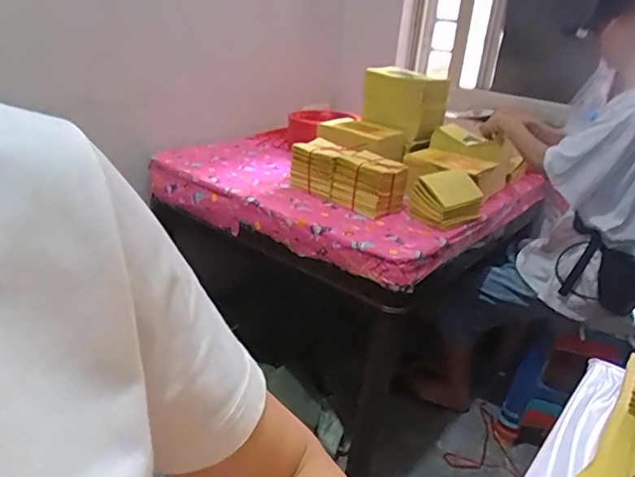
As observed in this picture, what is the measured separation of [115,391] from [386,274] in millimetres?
1078

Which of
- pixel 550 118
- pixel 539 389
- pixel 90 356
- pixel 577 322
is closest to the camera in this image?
pixel 90 356

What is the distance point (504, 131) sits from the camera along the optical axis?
166.5 centimetres

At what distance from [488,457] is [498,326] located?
44.9cm

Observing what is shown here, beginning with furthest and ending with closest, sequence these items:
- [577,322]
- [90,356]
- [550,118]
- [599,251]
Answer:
[550,118]
[577,322]
[599,251]
[90,356]

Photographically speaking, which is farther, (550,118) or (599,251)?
(550,118)

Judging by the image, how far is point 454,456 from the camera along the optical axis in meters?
1.761

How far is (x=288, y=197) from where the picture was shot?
151.2cm

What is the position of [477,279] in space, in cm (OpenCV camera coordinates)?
(51.8, 13.3, 169.2)

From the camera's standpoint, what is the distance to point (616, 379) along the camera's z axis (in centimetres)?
71.9

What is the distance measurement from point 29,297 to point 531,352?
1.856m

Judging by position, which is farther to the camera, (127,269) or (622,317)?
(622,317)

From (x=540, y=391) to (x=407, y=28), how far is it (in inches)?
60.67

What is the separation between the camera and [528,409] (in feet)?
5.942

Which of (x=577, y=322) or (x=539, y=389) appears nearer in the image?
(x=577, y=322)

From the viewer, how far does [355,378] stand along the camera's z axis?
1679 mm

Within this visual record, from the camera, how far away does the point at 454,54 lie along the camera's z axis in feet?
7.143

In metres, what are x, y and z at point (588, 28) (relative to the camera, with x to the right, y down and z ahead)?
(0.787, -0.608, 1.521)

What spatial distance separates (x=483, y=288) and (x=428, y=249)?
48.7cm

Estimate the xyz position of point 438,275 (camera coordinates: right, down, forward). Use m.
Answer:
(0.422, 0.129, 1.823)

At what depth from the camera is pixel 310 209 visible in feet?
4.790

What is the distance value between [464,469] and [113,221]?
178.5cm

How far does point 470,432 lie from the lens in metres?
1.903
